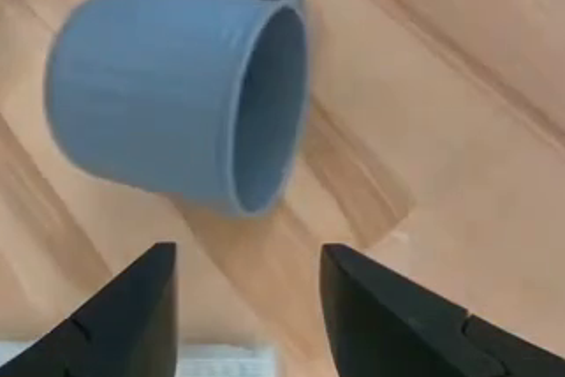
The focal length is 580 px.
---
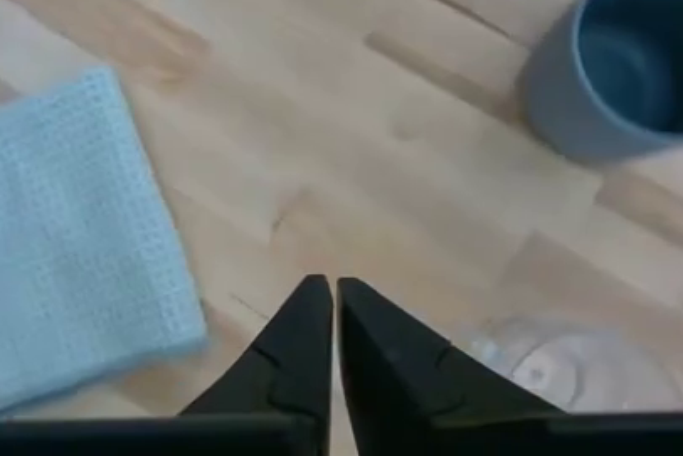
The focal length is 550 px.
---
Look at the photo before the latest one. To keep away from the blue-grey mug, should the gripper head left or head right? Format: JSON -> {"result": "right"}
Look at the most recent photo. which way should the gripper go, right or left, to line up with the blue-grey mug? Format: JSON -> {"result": "right"}
